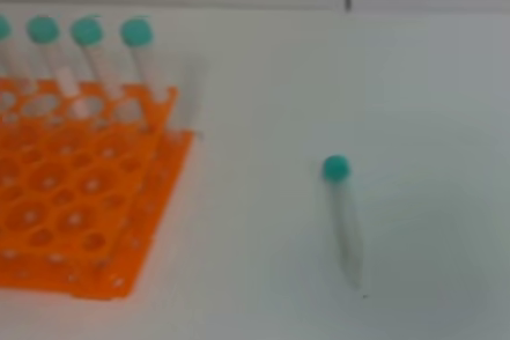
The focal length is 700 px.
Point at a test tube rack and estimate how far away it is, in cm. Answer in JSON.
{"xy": [78, 191], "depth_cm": 48.4}
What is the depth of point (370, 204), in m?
0.530
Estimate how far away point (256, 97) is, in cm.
61.5
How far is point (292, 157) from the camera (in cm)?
56.6
